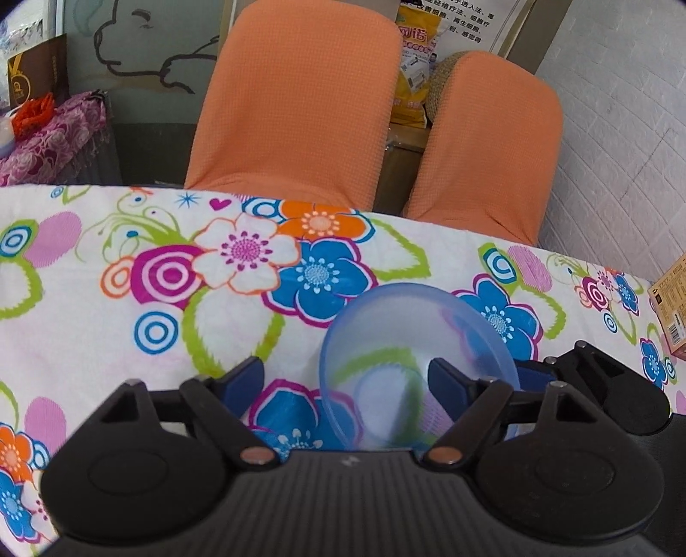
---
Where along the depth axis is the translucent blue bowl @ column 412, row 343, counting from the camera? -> 6.6 in
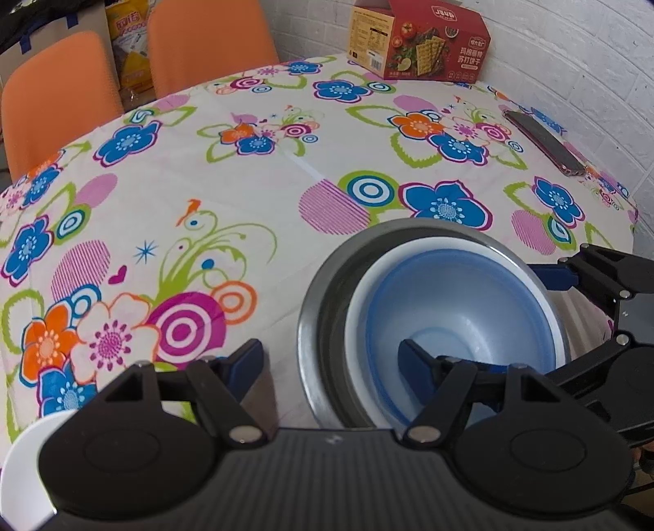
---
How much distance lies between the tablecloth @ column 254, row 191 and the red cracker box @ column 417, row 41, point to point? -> 14.6 in
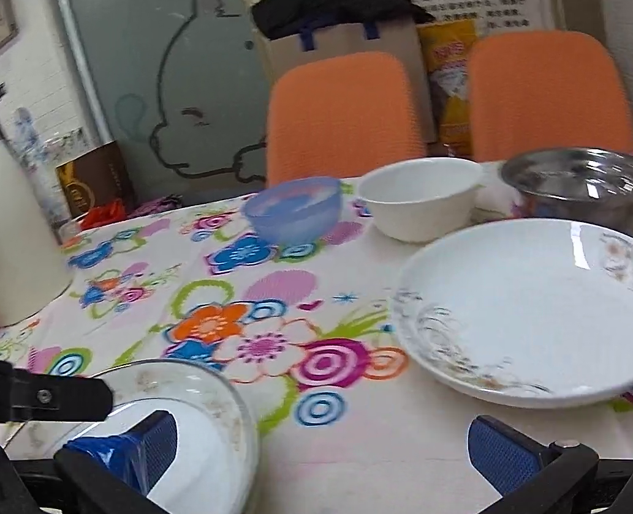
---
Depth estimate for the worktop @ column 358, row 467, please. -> 7.7 in
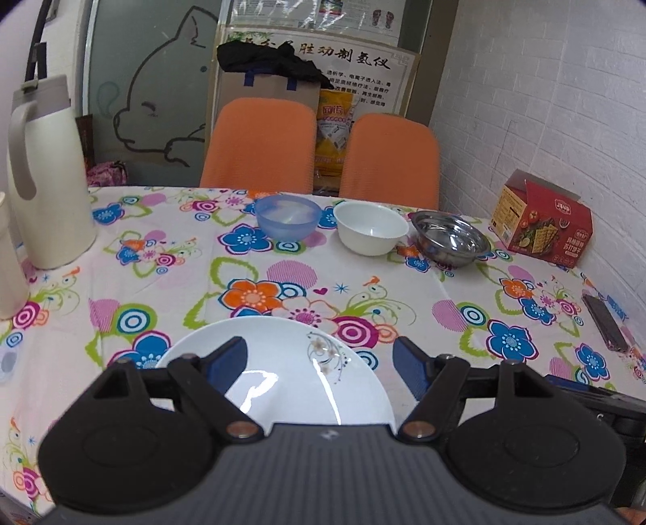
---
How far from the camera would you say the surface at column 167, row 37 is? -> 37.6 in
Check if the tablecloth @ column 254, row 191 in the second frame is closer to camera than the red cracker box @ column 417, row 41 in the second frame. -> yes
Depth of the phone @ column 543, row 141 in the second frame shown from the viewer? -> 13.9 in
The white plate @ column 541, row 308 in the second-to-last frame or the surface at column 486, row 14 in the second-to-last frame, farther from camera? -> the surface at column 486, row 14 in the second-to-last frame
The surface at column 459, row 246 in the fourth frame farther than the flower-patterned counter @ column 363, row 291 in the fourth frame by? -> 4.7 in
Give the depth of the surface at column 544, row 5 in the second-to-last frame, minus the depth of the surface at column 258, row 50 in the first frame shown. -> 26.0 in
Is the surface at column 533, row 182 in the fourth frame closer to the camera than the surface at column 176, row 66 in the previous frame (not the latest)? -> yes
